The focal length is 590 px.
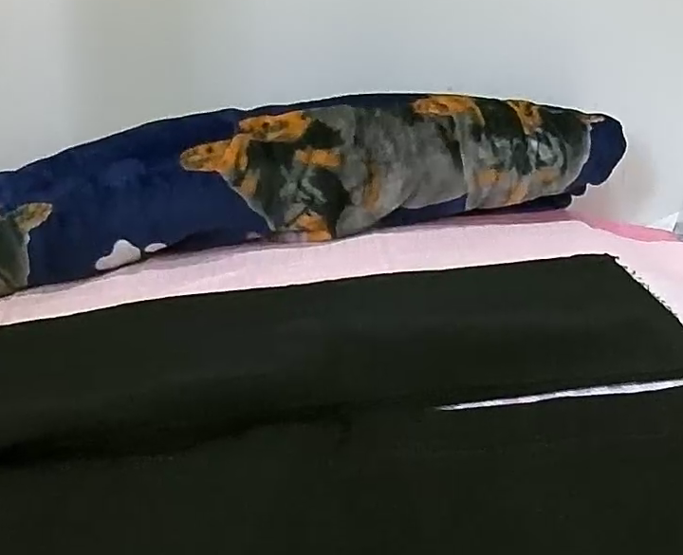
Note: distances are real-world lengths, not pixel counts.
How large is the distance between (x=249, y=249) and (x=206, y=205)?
64 millimetres

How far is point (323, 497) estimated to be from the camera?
0.943 ft

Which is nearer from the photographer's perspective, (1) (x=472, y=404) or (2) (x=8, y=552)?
(2) (x=8, y=552)

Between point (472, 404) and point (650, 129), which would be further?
point (650, 129)

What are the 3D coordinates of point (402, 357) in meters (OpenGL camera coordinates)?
(0.041, -0.053, -0.385)

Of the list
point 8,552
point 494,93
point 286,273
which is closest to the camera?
point 8,552

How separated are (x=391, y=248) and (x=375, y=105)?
14.3 cm

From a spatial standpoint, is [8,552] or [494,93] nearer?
[8,552]

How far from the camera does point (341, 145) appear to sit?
54.6cm

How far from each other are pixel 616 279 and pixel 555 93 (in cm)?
31.1

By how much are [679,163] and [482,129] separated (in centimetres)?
38.5

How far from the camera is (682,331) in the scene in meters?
0.409

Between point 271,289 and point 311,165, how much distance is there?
13.0cm

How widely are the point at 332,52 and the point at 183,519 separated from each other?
0.519 m

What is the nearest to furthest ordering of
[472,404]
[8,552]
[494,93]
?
[8,552] < [472,404] < [494,93]

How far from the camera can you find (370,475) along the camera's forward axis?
298mm

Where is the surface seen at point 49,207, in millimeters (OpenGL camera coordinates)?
(-278, 78, -510)

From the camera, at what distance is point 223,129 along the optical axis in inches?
21.30

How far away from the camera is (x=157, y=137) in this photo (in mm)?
544

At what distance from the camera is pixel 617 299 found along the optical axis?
0.454m

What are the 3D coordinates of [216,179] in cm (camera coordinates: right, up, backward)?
(-11.5, 9.2, -52.8)

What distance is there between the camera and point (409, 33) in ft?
2.072

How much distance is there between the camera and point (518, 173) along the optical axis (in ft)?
1.913
